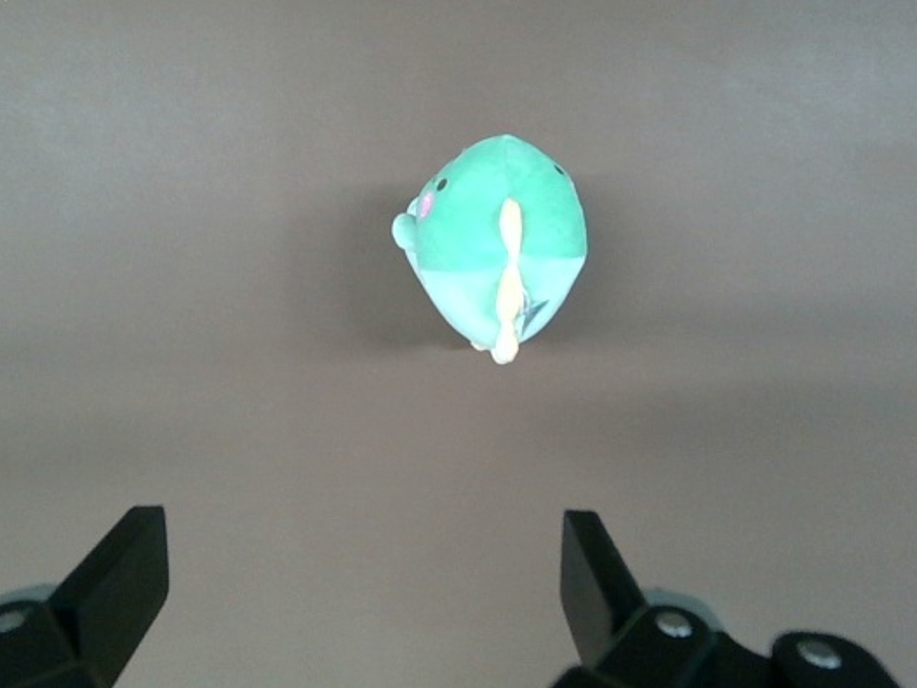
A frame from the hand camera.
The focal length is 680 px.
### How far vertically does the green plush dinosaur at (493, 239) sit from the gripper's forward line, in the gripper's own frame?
The gripper's vertical error to the green plush dinosaur at (493, 239), expressed in its own frame, is 2.3 inches up.

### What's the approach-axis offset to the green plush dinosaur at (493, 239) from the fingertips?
The forward offset of the green plush dinosaur at (493, 239) from the gripper's fingertips along the gripper's axis is 8.4 inches.

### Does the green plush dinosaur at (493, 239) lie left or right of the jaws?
Aligning the TCP with the green plush dinosaur at (493, 239) requires a shift to the right.

